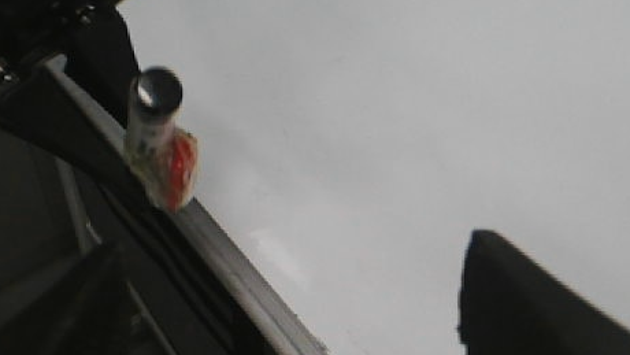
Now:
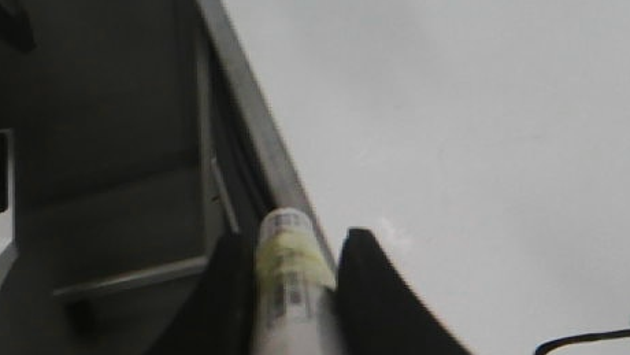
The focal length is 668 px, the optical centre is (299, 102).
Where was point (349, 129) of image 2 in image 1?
[197, 107]
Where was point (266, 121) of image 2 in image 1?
hidden
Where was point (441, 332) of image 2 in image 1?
on the gripper
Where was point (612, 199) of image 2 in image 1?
[402, 83]
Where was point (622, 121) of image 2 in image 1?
[394, 26]
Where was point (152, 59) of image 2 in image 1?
[4, 151]
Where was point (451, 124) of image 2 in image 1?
[275, 73]
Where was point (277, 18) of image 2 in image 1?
hidden
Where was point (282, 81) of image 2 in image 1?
hidden
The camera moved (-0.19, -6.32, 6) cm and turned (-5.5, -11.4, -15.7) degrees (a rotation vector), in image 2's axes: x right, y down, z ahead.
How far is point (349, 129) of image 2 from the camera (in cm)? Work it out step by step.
Match in image 1: (197, 107)
Lens distortion: small
With the camera's turn undone = (197, 107) rotated by (5.5, 11.4, 15.7) degrees = (340, 34)
Shift in y = 34 - 129 = -95 px
Pixels from centre = 34 - 102 = -68 px
Depth = (focal length · move down - pixels from centre · move ahead) / shift = (668 · (-6.32) - (-68) · 6) / (-95) = (-4221.76 - (-408)) / (-95) = -3813.76 / (-95) = 40.1 cm
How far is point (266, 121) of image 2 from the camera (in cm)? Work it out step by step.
Match in image 1: hidden, so can't triangulate
Estimated depth ≈ 43.1 cm
